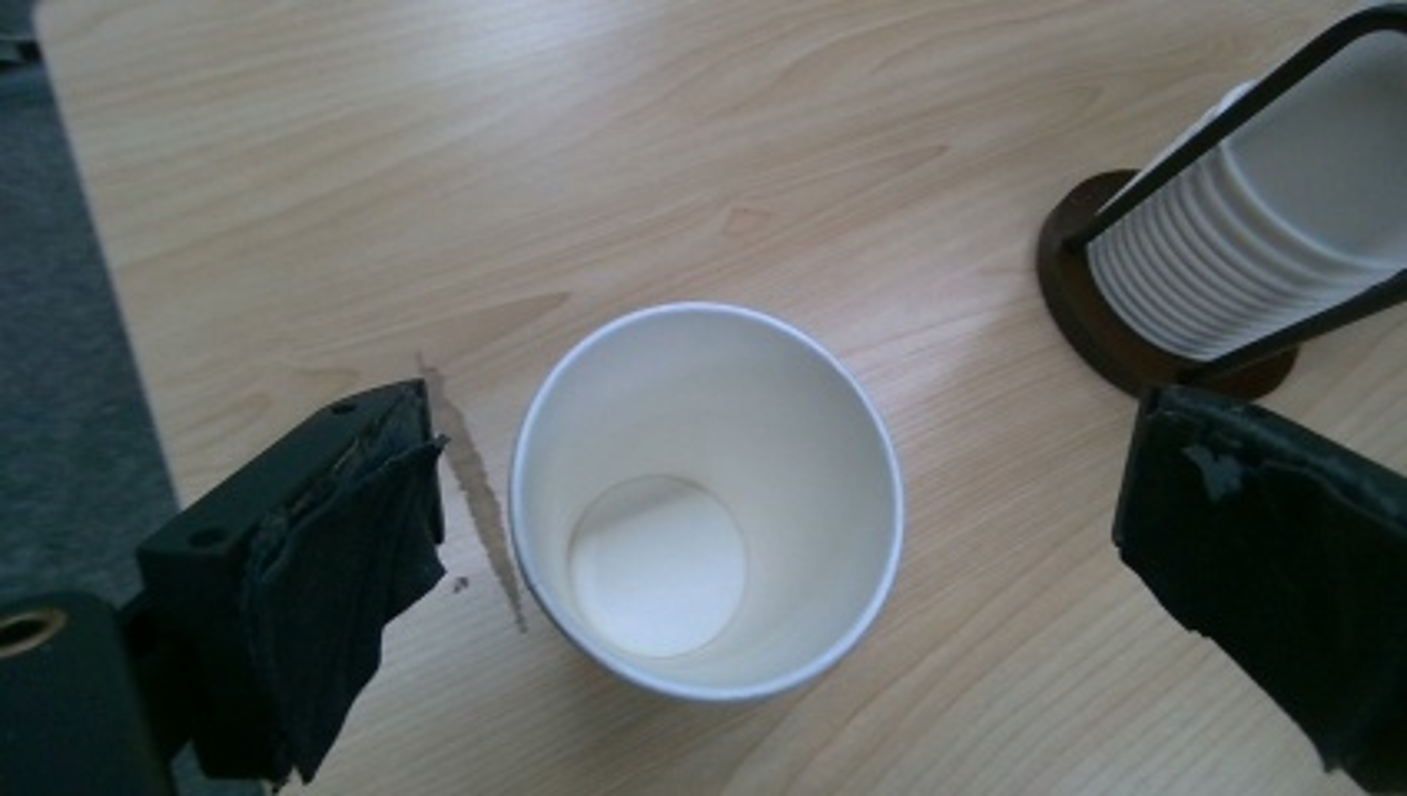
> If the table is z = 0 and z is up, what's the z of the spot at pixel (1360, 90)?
About 11.0 centimetres.
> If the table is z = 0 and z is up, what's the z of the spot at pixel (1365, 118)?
About 10.7 centimetres.
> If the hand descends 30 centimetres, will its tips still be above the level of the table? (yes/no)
No.
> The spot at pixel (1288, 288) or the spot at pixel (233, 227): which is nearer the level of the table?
The spot at pixel (233, 227).
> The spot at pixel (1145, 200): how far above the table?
About 4.8 centimetres.
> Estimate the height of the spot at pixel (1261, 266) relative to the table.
About 6.3 centimetres.
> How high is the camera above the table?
About 21.7 centimetres.
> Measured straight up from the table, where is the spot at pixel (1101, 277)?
About 1.7 centimetres.
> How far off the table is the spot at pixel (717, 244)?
About 0.0 centimetres.
